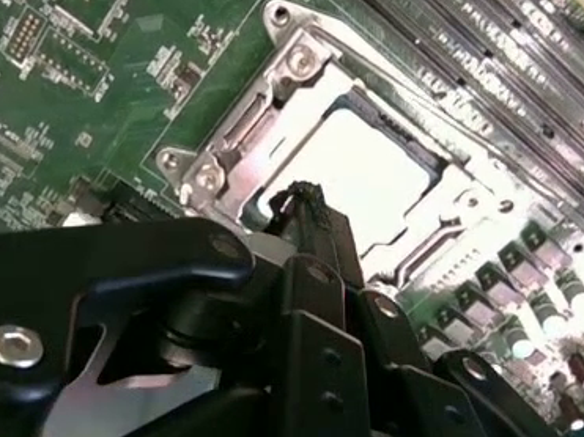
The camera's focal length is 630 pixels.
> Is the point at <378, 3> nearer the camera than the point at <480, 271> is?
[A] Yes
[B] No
A
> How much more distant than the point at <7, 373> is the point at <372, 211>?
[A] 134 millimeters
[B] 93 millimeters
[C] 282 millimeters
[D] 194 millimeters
A
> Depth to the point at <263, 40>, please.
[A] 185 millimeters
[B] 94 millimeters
A
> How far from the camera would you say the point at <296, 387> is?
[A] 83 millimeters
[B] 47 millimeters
A
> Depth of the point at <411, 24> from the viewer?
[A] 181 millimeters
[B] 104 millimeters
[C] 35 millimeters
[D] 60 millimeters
A
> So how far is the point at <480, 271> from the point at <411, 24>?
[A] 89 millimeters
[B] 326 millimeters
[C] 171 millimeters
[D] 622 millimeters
A
